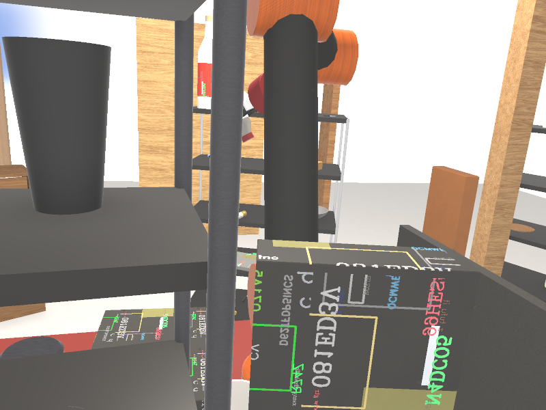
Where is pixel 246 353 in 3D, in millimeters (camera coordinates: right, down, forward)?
(-45, 245, 720)

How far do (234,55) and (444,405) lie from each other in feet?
1.182

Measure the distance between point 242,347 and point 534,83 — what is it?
1292 millimetres

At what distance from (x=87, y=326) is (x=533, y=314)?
1.824 meters

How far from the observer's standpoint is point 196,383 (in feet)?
1.806

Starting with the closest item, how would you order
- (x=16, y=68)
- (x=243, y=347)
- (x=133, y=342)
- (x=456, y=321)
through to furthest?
(x=16, y=68), (x=456, y=321), (x=133, y=342), (x=243, y=347)

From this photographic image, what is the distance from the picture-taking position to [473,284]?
36.4 centimetres

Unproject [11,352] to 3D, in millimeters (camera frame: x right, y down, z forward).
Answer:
(-294, 165, 489)

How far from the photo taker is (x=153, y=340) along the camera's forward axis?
25.05 inches

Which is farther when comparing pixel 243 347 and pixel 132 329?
pixel 243 347

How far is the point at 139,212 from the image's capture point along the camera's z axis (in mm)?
316

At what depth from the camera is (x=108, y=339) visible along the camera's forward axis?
0.633 metres

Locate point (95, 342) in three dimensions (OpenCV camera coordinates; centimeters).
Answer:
(-25.4, 19.6, 62.4)

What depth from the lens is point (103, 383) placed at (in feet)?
1.216

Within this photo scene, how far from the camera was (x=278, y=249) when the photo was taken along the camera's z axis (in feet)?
1.261

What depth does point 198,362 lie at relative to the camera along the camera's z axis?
59.3 centimetres

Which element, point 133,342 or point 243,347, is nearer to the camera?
point 133,342

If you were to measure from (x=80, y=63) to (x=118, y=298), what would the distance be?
82.53 inches

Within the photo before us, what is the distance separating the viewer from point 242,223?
1.555 meters

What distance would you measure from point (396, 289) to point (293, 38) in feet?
1.170

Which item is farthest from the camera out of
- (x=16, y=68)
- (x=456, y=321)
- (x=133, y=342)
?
(x=133, y=342)

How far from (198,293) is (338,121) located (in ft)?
3.045
